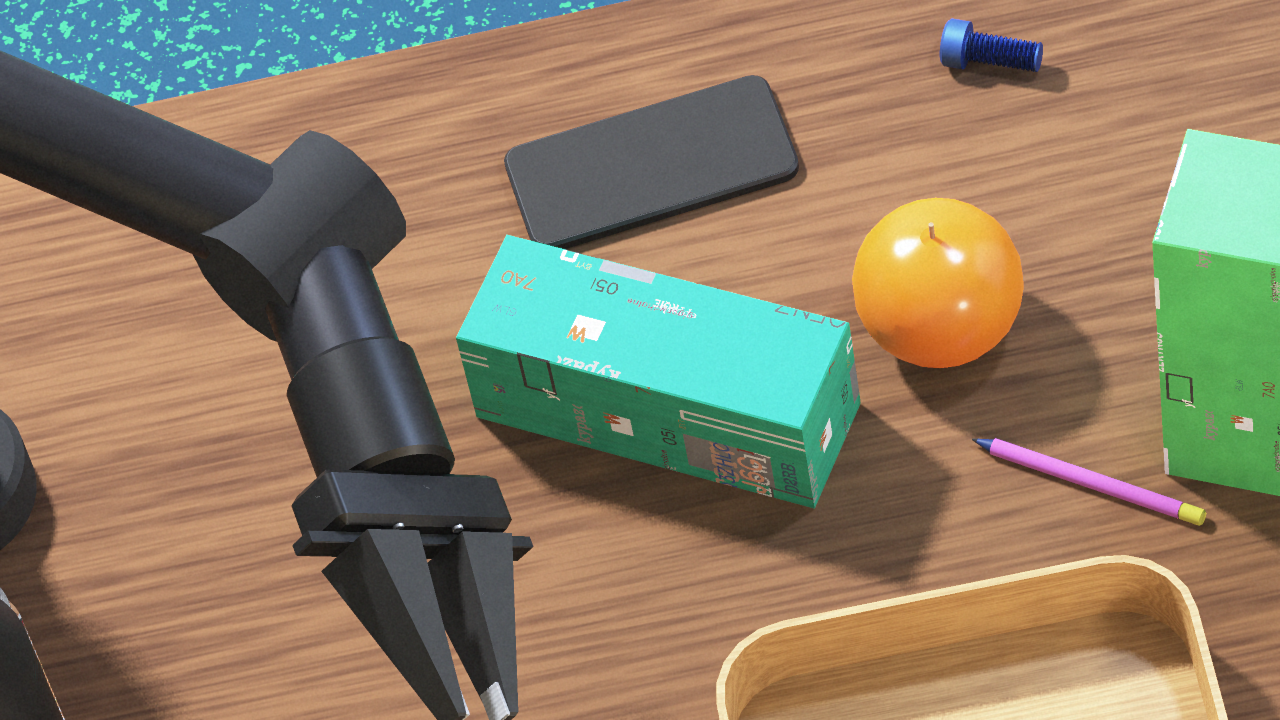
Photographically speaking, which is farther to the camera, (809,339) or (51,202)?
(51,202)

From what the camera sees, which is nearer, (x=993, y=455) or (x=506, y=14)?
(x=993, y=455)

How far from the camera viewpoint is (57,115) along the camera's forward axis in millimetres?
2158

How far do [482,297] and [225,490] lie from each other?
164mm

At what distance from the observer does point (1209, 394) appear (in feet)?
7.483

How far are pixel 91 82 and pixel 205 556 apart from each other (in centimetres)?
130.7

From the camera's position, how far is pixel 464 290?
8.077ft

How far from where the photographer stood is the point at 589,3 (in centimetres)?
363.1

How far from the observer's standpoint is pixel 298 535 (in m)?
2.390

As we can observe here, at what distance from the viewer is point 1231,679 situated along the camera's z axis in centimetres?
228.2

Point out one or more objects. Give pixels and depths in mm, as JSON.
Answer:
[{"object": "phone", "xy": [651, 163], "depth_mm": 2483}, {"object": "bolt", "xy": [986, 48], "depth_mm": 2487}]

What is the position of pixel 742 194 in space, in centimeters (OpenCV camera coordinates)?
(5.2, -8.4, 247.3)

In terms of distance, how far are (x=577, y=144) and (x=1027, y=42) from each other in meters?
0.236

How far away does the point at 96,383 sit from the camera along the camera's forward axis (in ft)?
8.058

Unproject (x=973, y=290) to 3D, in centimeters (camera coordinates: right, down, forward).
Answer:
(16.0, -3.3, 234.5)

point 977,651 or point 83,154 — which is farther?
point 977,651

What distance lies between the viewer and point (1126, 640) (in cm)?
229.7

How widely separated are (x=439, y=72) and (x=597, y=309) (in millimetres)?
239
